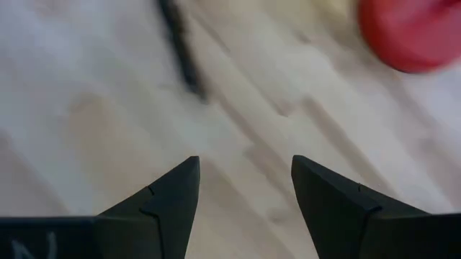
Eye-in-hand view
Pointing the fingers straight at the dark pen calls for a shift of 7.6 centimetres to the left and 8.8 centimetres up.
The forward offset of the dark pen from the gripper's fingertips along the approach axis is 18.9 centimetres.
